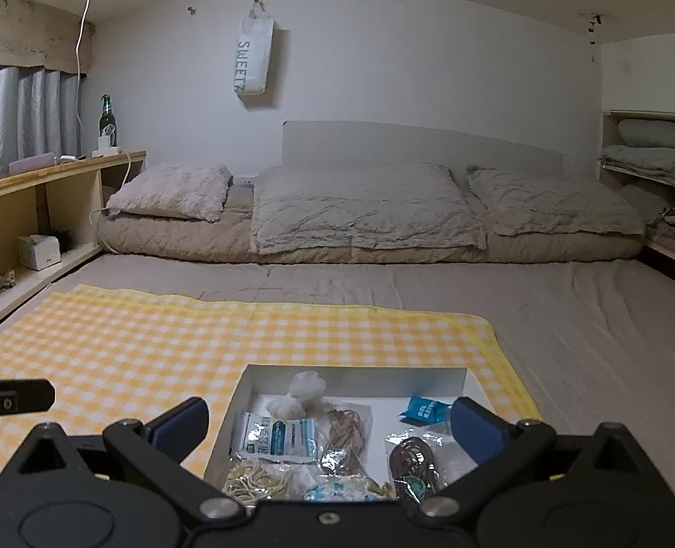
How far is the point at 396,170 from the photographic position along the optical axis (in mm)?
1257

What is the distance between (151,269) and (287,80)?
829mm

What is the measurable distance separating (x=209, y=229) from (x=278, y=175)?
0.321 metres

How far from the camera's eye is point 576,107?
1.274m

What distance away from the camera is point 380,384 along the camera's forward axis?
49.6cm

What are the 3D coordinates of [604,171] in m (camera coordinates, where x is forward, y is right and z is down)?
(1.343, 1.204, -0.495)

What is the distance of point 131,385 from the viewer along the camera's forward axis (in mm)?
496

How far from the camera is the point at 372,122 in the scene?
1.310m

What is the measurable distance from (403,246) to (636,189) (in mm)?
1166

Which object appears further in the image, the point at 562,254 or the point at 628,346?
the point at 562,254

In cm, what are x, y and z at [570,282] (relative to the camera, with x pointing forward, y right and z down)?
(93.5, 67.3, 1.0)

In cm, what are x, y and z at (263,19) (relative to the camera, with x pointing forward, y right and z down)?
(109.8, -25.6, -91.8)

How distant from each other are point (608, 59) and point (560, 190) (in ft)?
2.555

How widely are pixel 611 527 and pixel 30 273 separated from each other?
118.1 centimetres

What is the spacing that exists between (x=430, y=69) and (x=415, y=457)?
1.335 meters

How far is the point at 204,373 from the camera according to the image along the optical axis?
21.60 inches

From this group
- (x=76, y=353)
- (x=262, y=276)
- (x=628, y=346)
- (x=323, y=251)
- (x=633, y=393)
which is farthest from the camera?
(x=323, y=251)

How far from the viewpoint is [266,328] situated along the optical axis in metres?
0.689

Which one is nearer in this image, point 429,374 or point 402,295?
point 429,374

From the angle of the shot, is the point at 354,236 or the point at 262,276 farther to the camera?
the point at 354,236

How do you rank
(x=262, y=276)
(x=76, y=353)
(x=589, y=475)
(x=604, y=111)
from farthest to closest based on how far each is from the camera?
(x=604, y=111), (x=262, y=276), (x=76, y=353), (x=589, y=475)

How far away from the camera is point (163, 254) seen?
102.3cm

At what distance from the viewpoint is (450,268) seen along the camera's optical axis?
3.402ft
